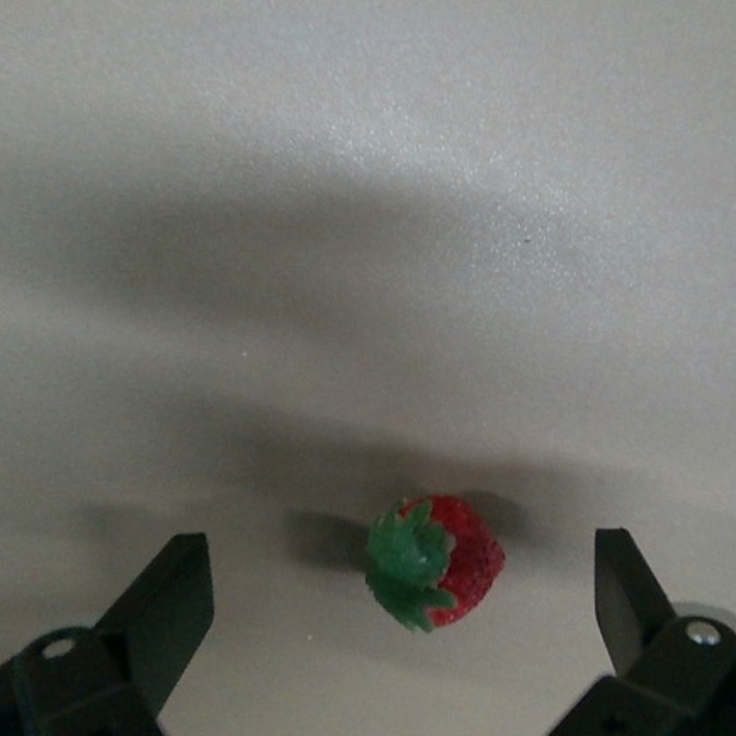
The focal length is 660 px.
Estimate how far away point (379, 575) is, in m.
0.164
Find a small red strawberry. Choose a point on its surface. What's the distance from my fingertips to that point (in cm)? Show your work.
Where the fingertips would meet: pixel (406, 570), depth ≈ 16.4 cm
Small red strawberry: pixel (435, 553), depth ≈ 16.2 cm
Forward = object depth - fingertip depth = 16.2 - 16.4 = -0.2 cm
Right of the fingertips ≈ 0.7 cm
Down from the fingertips ≈ -0.5 cm
Total distance = √(forward² + right² + down²) = √((-0.2)² + 0.7² + (-0.5)²) = 0.9 cm
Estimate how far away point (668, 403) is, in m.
0.181
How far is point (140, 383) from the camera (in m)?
0.161
